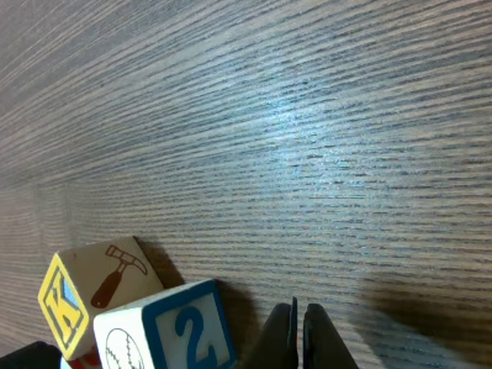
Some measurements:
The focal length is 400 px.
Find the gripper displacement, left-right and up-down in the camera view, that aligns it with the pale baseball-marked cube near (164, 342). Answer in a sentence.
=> Shift 1.5 inches to the left and 0.8 inches down.
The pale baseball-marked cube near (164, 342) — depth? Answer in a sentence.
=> The depth is 4.6 inches.
